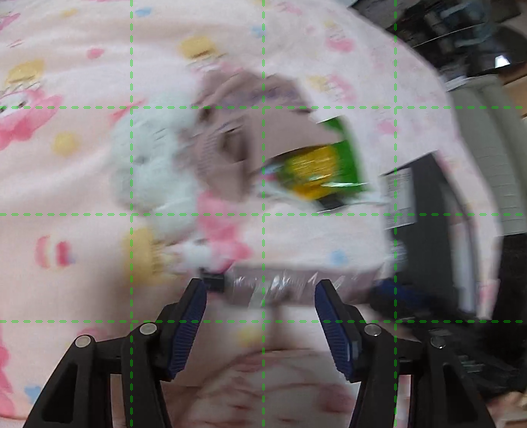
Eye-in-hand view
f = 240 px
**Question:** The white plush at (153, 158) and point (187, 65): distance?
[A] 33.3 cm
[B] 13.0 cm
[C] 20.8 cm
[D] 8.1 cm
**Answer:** [B] 13.0 cm

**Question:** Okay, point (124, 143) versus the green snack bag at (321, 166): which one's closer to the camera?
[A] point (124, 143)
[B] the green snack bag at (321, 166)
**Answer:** [A] point (124, 143)

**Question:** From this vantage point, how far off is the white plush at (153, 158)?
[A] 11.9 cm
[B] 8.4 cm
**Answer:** [A] 11.9 cm

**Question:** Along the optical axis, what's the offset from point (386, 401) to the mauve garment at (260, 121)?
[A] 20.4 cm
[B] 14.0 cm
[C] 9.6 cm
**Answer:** [B] 14.0 cm

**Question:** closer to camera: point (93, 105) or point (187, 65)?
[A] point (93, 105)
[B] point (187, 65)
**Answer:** [A] point (93, 105)

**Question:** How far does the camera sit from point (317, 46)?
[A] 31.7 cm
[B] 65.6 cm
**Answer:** [A] 31.7 cm

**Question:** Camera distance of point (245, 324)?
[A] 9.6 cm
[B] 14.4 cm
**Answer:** [B] 14.4 cm

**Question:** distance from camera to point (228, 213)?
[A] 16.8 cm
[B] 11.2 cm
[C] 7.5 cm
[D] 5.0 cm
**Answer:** [A] 16.8 cm

